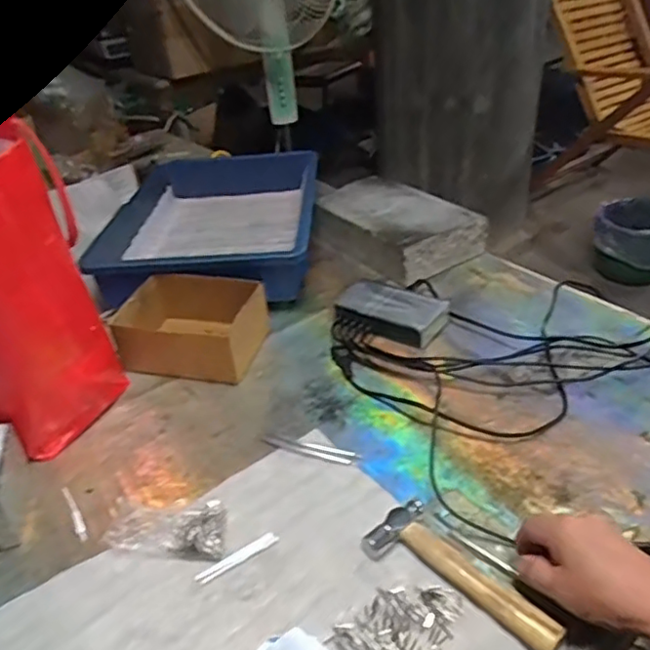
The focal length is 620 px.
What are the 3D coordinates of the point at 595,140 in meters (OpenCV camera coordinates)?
(0.861, -0.588, 1.959)

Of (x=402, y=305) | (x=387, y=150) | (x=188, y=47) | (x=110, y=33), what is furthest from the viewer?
(x=387, y=150)

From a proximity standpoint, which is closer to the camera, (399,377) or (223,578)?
(223,578)

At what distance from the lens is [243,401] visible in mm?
664

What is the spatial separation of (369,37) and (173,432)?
1394 millimetres

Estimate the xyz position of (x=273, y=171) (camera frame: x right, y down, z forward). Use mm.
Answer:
(-87, -261, 1046)

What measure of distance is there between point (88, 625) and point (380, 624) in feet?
0.727

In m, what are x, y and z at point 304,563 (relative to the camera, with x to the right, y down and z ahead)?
(-0.016, 0.194, 0.502)

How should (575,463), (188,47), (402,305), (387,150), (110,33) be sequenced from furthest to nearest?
(387,150) > (110,33) > (188,47) > (402,305) > (575,463)

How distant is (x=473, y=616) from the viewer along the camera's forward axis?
1.492 ft

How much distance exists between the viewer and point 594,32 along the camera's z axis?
1788 mm

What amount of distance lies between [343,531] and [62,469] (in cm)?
29.1

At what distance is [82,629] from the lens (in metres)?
0.467

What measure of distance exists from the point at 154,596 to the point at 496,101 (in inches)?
54.94

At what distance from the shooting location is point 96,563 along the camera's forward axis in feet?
1.657

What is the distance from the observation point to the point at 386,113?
1.704m

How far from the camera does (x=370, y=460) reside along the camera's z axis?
1.923 feet

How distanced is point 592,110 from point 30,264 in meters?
1.756

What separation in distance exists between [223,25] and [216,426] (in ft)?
3.160

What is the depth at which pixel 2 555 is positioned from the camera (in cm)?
53.3

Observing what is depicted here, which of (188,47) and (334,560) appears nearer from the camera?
(334,560)

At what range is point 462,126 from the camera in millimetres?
1525
